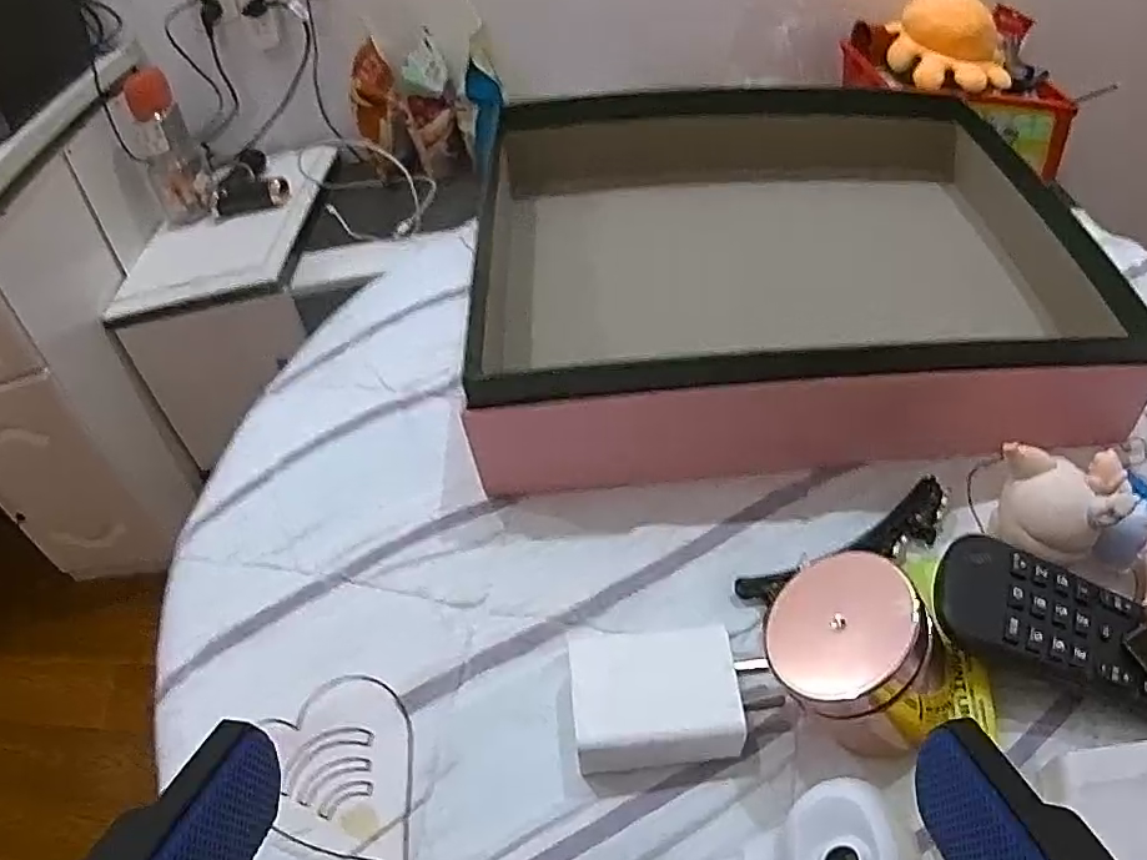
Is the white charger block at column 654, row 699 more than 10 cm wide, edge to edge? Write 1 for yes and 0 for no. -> 0
